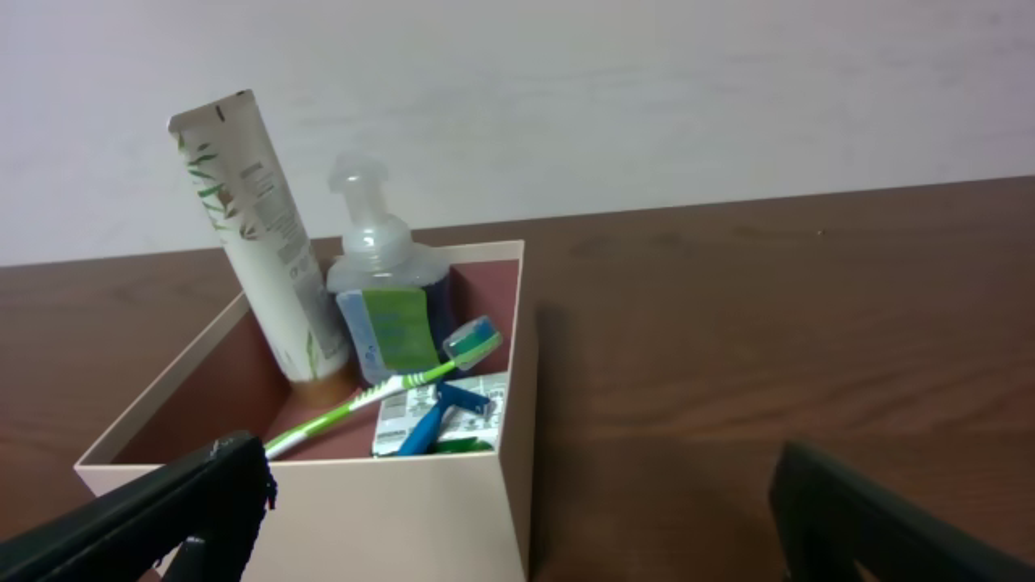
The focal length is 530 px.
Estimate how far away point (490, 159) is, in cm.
59.2
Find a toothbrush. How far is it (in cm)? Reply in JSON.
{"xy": [473, 341], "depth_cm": 33.3}
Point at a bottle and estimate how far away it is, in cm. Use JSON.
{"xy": [390, 275], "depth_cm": 31.3}
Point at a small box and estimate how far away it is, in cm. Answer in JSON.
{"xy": [411, 518], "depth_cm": 21.9}
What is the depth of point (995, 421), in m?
0.290
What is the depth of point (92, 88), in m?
0.583
